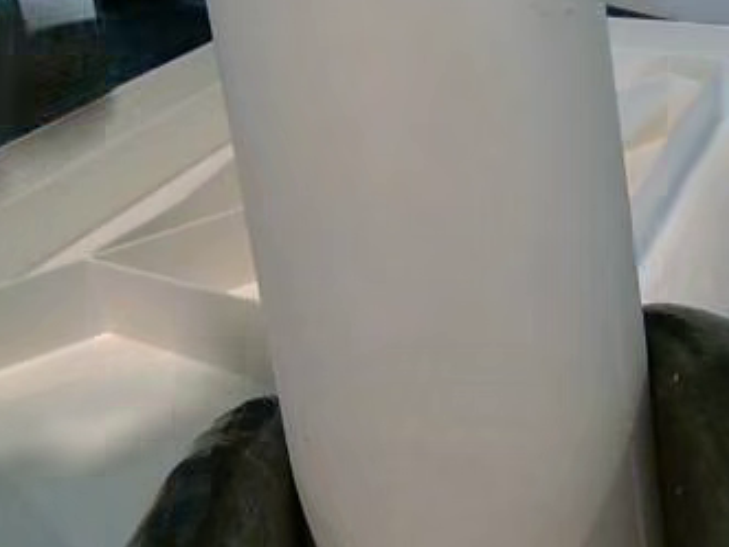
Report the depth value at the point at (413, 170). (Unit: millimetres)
68 mm
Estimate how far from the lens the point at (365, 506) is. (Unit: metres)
0.073 m
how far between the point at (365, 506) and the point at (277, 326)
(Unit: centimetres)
1.8 cm
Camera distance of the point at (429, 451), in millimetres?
71 mm
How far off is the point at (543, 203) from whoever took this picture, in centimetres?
7.0 cm
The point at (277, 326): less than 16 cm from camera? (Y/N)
Y
